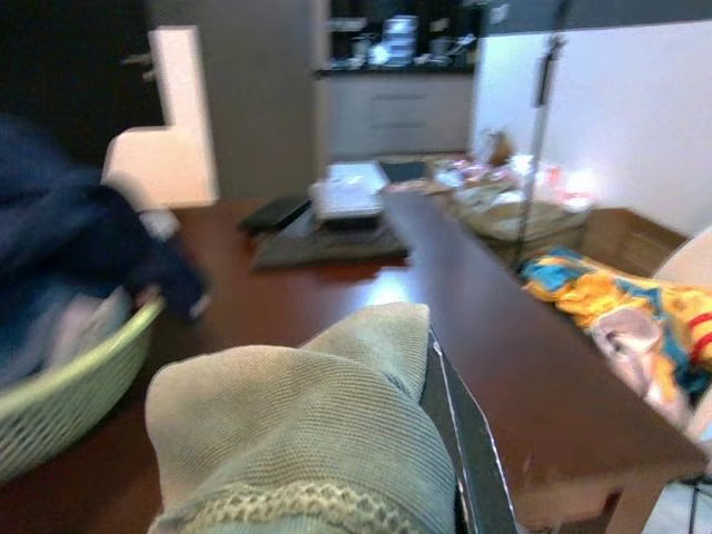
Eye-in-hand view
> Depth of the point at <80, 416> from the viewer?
0.288 metres
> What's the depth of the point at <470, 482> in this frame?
0.067 metres
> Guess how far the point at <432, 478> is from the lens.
0.063 metres
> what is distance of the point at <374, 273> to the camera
0.593 metres
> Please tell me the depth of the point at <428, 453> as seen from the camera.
0.065 metres
